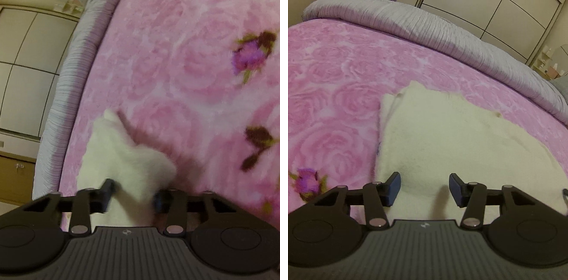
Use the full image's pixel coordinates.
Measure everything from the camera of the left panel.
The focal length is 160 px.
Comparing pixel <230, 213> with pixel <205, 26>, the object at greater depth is pixel <205, 26>.
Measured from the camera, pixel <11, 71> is 1346 mm away.
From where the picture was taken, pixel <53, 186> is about 767 mm away.
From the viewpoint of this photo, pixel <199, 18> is 178 mm away.
